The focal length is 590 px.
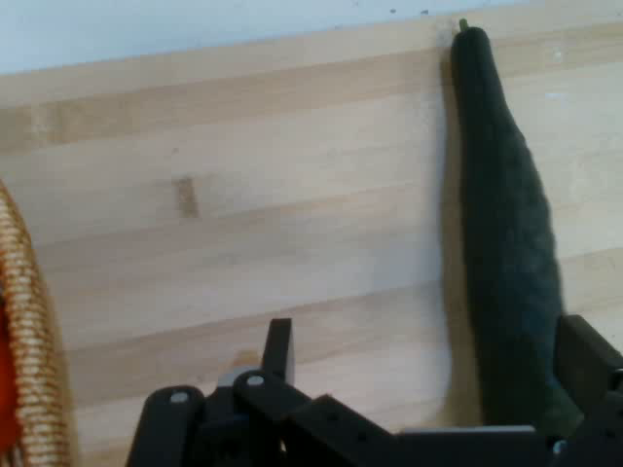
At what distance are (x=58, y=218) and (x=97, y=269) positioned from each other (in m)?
0.031

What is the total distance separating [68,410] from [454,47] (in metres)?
0.248

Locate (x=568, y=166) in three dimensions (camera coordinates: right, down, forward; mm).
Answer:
(123, -32, 285)

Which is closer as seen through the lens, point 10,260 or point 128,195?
point 10,260

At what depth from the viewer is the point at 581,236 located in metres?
0.271

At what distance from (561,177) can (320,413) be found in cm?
21.5

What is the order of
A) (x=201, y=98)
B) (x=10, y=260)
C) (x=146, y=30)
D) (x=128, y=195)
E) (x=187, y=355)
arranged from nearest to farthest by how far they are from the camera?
1. (x=10, y=260)
2. (x=187, y=355)
3. (x=128, y=195)
4. (x=201, y=98)
5. (x=146, y=30)

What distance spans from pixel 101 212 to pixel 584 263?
0.718 ft

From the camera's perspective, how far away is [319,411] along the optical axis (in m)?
0.114

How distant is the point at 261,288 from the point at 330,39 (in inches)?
5.60

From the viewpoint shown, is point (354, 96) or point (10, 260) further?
point (354, 96)

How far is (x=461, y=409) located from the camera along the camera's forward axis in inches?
9.48

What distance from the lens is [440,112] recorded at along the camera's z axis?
295 millimetres

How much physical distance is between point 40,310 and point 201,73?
16.3 centimetres

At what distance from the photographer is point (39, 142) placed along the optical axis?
282 millimetres

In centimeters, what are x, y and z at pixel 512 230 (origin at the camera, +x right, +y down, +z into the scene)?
(8.7, -0.1, 25.6)

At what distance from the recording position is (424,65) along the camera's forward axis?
0.306 meters

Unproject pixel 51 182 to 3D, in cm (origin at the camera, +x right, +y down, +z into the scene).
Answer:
(-12.0, -2.4, 27.3)

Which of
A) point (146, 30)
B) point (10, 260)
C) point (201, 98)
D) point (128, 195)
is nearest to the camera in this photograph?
point (10, 260)

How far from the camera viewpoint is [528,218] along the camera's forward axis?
25.8 centimetres

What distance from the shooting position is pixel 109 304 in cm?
25.3

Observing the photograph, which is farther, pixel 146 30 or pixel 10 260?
pixel 146 30

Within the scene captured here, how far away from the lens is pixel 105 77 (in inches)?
11.76
